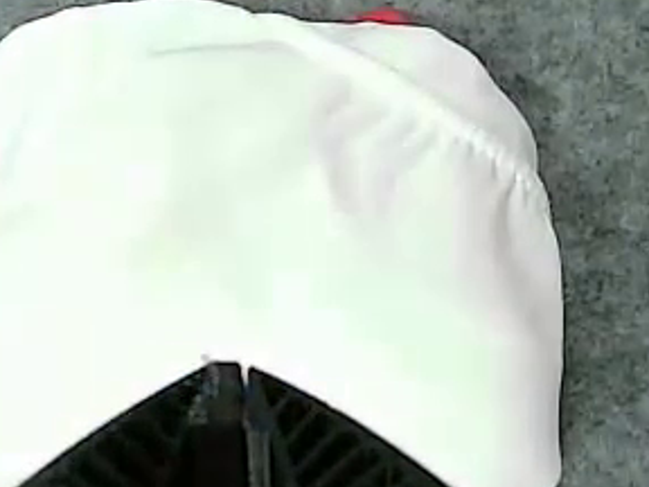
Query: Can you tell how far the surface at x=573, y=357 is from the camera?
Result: From where the picture was taken, the surface at x=573, y=357 is about 10.2 in away.
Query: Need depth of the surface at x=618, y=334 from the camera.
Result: The distance between the camera and the surface at x=618, y=334 comes out to 10.2 in.
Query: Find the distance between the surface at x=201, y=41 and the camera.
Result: The distance between the lens and the surface at x=201, y=41 is 9.8 in.
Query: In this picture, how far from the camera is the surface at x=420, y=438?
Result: The surface at x=420, y=438 lies at roughly 8.3 in from the camera.
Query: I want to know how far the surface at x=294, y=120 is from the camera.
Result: The surface at x=294, y=120 has a depth from the camera of 9.1 in.
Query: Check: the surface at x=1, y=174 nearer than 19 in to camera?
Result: yes
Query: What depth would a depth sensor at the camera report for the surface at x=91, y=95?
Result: The depth of the surface at x=91, y=95 is 9.7 in.
